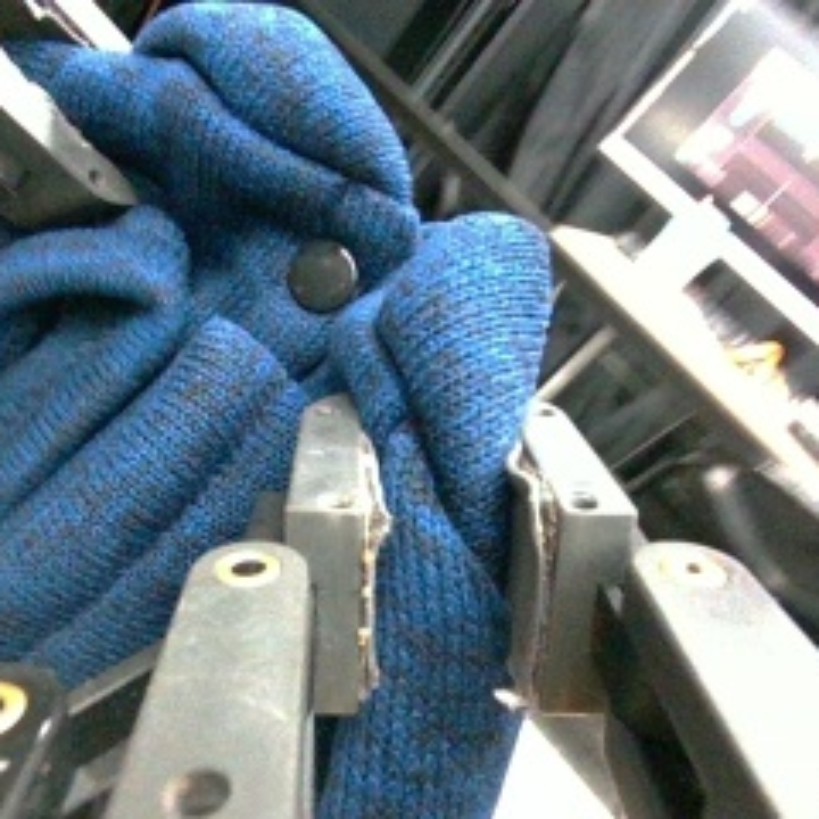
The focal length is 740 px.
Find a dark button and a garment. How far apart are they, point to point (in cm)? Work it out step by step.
Dark button: pixel (325, 271), depth ≈ 11.9 cm
Garment: pixel (66, 424), depth ≈ 11.9 cm
Difference across the image ≈ 4.8 cm
Depth difference = 11.9 − 11.9 = 0.0 cm
Straight-line distance = √(difference across the image² + depth difference²) = √(4.8² + 0.0²) = 4.8 cm
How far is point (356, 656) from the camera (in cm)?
7.6
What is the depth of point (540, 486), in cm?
8.1
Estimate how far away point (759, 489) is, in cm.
93.2
